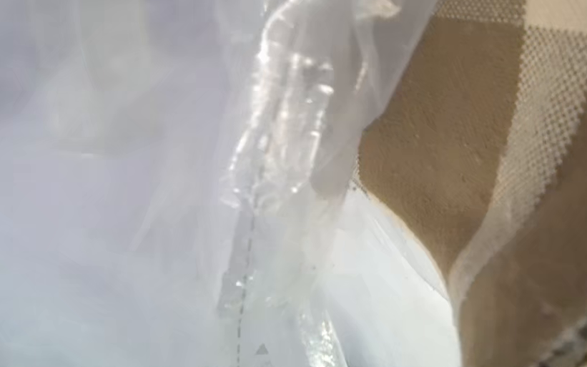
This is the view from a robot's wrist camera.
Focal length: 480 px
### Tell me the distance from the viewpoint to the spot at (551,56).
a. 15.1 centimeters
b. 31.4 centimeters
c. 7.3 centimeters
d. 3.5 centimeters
a.

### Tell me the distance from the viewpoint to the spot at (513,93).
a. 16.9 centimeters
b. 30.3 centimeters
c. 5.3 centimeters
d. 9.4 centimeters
a.

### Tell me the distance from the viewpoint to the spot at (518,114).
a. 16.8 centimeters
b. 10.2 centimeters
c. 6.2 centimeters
a.

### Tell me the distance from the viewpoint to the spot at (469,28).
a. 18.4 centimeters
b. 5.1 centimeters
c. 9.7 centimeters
a.

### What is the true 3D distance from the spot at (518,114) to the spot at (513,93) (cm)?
0.8 centimeters

